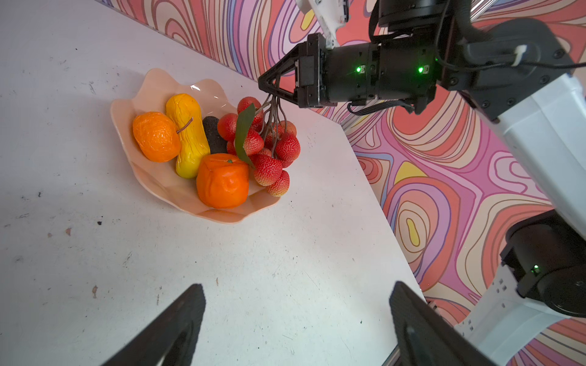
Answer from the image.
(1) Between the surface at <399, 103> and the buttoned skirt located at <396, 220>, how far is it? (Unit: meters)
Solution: The camera can't see the buttoned skirt from here.
(2) Does this frame include the yellow elongated fruit? Yes or no?
Solution: Yes.
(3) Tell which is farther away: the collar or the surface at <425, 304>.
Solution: I don't see the collar anywhere in the frame.
(4) Locate a black avocado with one point.
Solution: <212, 133>
